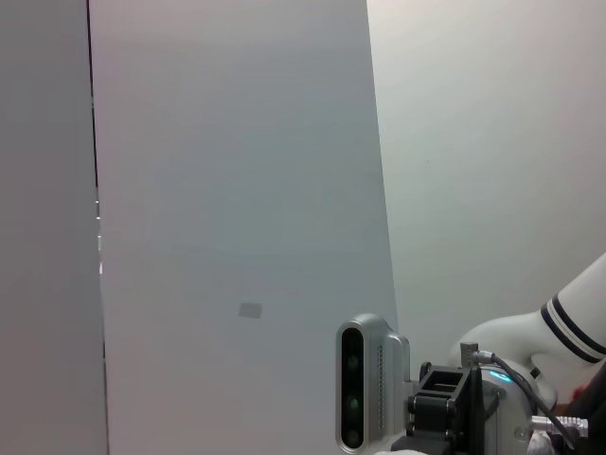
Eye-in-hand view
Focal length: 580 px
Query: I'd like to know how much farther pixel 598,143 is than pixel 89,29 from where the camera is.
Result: 1.52 m
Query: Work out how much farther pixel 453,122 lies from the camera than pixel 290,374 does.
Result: 1.59 m
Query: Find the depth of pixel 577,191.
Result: 2.38 m
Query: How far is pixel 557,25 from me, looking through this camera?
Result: 2.34 m
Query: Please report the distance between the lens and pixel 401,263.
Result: 2.41 m
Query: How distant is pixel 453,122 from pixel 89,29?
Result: 1.82 m
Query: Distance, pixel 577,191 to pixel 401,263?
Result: 0.77 m
